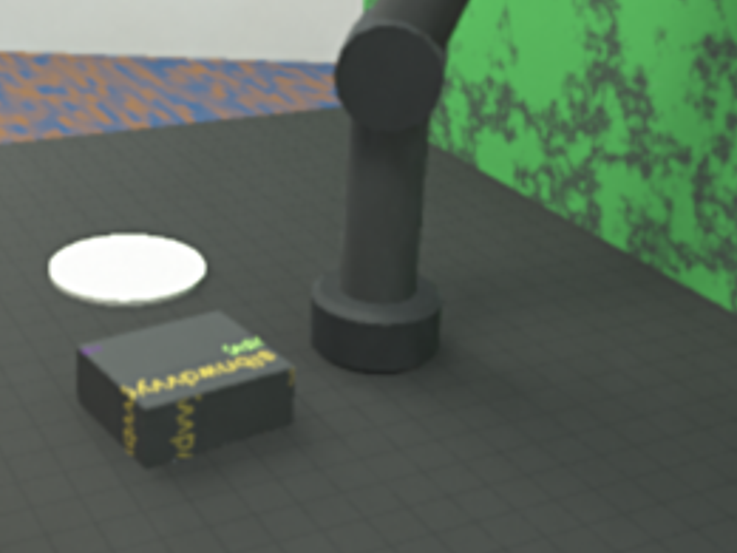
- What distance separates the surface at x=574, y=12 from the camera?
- 877 millimetres
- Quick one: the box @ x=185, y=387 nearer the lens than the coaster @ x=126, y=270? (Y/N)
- Y
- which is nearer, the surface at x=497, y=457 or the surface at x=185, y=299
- the surface at x=497, y=457
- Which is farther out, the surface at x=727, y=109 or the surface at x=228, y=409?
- the surface at x=727, y=109
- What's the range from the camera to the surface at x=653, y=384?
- 709 millimetres
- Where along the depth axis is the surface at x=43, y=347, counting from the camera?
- 700 millimetres
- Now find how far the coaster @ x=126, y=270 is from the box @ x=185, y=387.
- 194 millimetres
